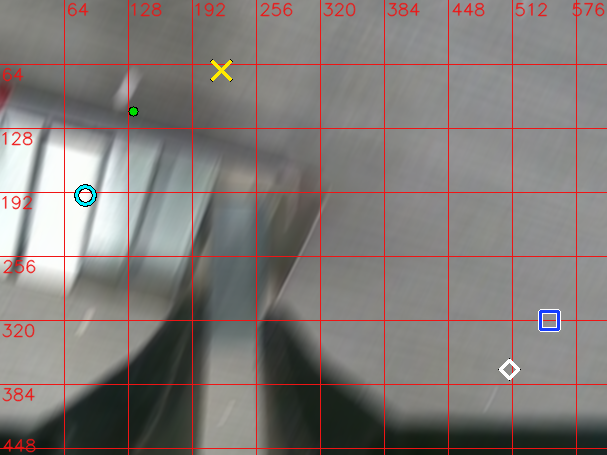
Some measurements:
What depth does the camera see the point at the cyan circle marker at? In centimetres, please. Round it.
The picture puts the point at the cyan circle marker at a depth of 13 centimetres.

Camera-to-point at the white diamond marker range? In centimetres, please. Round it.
From the lens, the point at the white diamond marker is about 19 centimetres away.

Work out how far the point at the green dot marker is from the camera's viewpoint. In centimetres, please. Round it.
Relative to the camera, the point at the green dot marker sits at a depth of 13 centimetres.

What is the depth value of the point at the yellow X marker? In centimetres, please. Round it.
The point at the yellow X marker has a depth from the camera of 13 centimetres.

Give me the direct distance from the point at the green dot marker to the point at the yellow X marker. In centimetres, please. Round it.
The point at the green dot marker and the point at the yellow X marker are 2 centimetres apart.

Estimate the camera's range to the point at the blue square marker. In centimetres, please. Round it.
The scene depth at the point at the blue square marker is 18 centimetres.

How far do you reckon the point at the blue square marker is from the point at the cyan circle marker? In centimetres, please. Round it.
The 3D distance between the point at the blue square marker and the point at the cyan circle marker comes to 12 centimetres.

